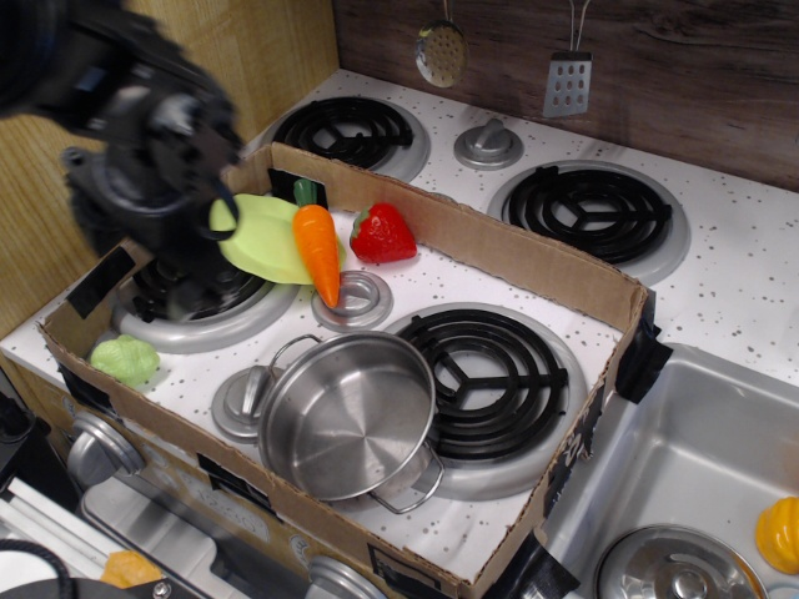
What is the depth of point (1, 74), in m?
0.177
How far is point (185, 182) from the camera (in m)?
0.300
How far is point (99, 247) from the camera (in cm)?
40.1
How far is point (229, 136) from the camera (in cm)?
29.9
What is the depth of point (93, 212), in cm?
37.0
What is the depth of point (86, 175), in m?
0.357
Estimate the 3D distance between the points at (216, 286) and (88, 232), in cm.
8.2
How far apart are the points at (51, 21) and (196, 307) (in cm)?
20.7
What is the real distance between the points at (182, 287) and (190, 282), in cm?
0.4
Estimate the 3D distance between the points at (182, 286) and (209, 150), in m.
0.095
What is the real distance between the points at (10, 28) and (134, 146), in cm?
10.7
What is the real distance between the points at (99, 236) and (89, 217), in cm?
2.4
